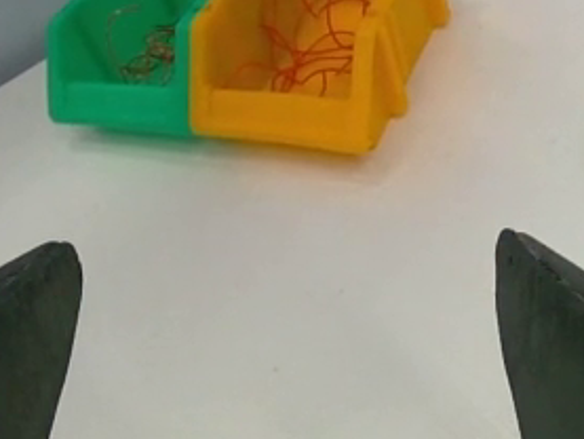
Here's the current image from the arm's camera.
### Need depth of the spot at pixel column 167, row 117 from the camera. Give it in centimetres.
52.3 centimetres.

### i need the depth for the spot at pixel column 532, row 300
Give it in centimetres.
12.6 centimetres.

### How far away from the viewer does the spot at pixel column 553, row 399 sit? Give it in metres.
0.116 metres.

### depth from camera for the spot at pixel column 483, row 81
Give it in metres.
0.506 metres.

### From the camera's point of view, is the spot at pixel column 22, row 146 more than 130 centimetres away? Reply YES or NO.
NO.

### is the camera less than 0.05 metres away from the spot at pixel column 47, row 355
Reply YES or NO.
NO.

